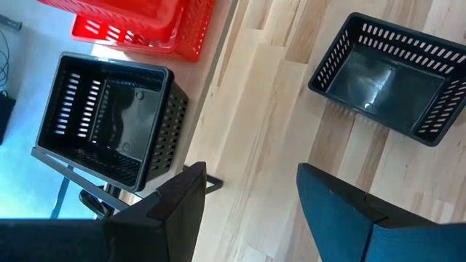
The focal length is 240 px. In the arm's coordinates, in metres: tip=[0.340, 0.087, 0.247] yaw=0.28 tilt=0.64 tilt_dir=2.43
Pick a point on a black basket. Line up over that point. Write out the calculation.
Black basket: at (390, 72)
Where the gripper would land: (308, 174)
Offset right in the picture ≈ 0.117 m
Offset up in the picture ≈ 0.138 m
Picture right, in the arm's axes = (cos(yaw), sin(yaw)) = (cos(0.28), sin(0.28)) = (0.961, 0.276)
Picture up, in the arm's axes = (-sin(yaw), cos(yaw)) = (-0.276, 0.961)
Move = offset right * picture right + offset up * picture up = 0.117 * (0.961, 0.276) + 0.138 * (-0.276, 0.961) = (0.074, 0.165) m
Target = tip + move = (0.340, 0.087) + (0.074, 0.165) = (0.414, 0.252) m
Length of the move = sqrt(0.074^2 + 0.165^2) = 0.181 m
Lined up before moving (within 0.02 m)? 0.181 >= 0.02, so no
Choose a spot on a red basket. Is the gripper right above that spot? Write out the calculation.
Red basket: at (196, 11)
Where the gripper would land: (308, 174)
Offset right in the picture ≈ -0.083 m
Offset up in the picture ≈ 0.162 m
Picture right, in the arm's axes = (cos(yaw), sin(yaw)) = (cos(0.28), sin(0.28)) = (0.961, 0.276)
Picture up, in the arm's axes = (-sin(yaw), cos(yaw)) = (-0.276, 0.961)
Move = offset right * picture right + offset up * picture up = -0.083 * (0.961, 0.276) + 0.162 * (-0.276, 0.961) = (-0.124, 0.133) m
Target = tip + move = (0.340, 0.087) + (-0.124, 0.133) = (0.216, 0.220) m
Length of the move = sqrt((-0.124)^2 + 0.133^2) = 0.182 m
Lined up (within 0.02 m)? 0.182 >= 0.02, so no
